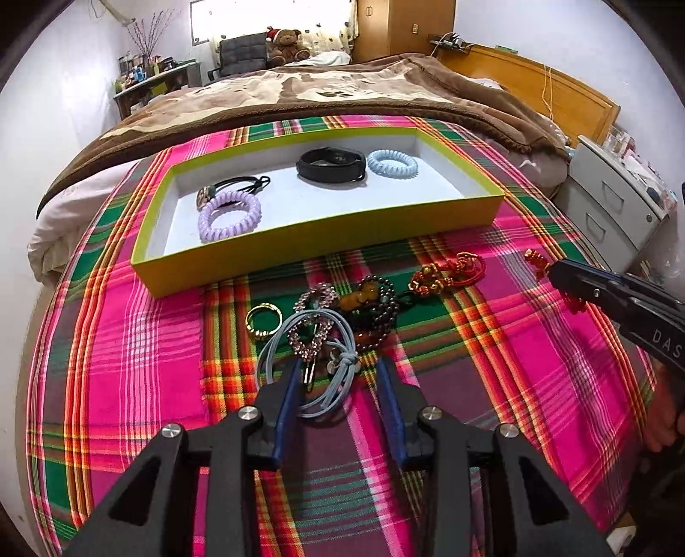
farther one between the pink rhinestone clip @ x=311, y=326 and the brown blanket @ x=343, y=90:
the brown blanket
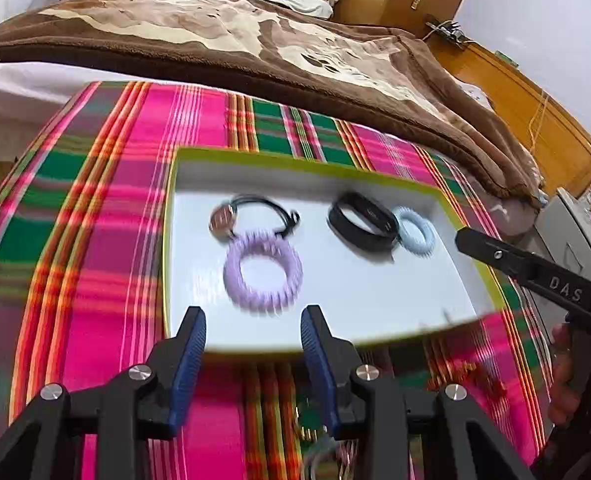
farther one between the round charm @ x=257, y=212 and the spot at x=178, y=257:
the round charm @ x=257, y=212
